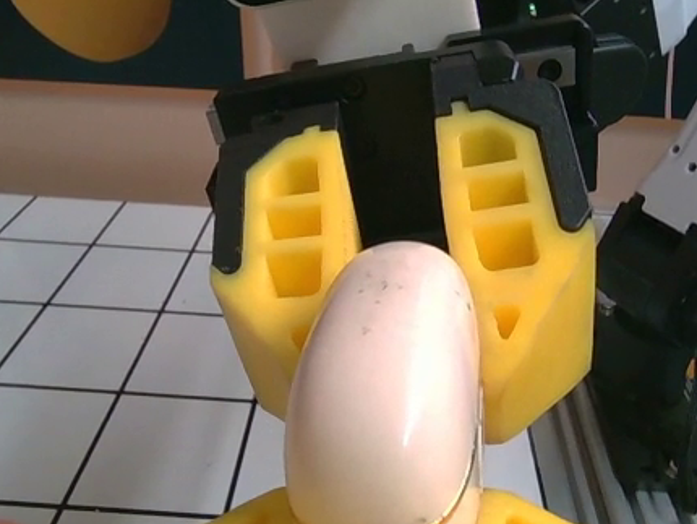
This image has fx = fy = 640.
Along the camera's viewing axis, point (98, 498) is 396 millimetres out.
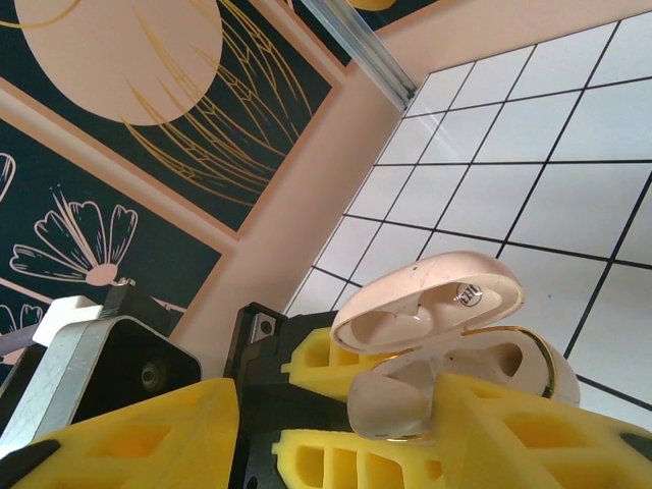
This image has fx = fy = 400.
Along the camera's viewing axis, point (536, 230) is 392 millimetres out.
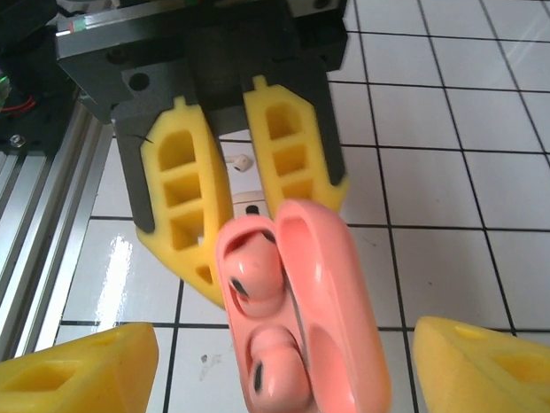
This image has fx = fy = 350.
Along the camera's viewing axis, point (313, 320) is 86 millimetres out.
